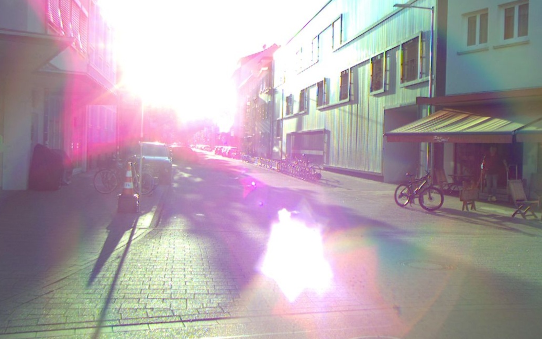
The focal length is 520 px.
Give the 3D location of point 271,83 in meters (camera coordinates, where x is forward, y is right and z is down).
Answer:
(62.30, 0.00, -10.01)

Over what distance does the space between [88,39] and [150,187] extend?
40.4ft

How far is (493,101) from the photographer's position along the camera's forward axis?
19.1m

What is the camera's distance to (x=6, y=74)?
42.8ft

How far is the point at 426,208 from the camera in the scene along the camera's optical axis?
15485mm

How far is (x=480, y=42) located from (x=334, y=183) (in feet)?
28.6

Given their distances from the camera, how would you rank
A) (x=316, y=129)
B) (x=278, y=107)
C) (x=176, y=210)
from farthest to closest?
1. (x=278, y=107)
2. (x=316, y=129)
3. (x=176, y=210)

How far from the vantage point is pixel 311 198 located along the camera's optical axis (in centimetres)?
1765

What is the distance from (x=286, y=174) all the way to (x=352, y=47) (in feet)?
27.8

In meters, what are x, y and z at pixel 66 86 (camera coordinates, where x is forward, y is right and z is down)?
(15.63, -6.36, -2.48)

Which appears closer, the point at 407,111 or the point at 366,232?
the point at 366,232

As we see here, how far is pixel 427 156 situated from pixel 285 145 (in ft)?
99.8

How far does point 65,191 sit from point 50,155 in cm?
109

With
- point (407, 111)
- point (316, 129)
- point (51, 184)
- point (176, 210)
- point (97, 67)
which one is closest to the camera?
point (176, 210)

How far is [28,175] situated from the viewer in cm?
1430

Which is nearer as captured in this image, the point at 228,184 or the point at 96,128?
the point at 228,184

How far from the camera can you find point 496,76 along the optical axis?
63.1ft

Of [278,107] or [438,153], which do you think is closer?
[438,153]

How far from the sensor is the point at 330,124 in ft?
120

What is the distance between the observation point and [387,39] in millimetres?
26505

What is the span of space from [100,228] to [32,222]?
1.23 meters

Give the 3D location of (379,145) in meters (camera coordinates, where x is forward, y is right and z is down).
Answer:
(27.56, 5.60, -1.22)

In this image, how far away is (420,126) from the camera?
18.4m
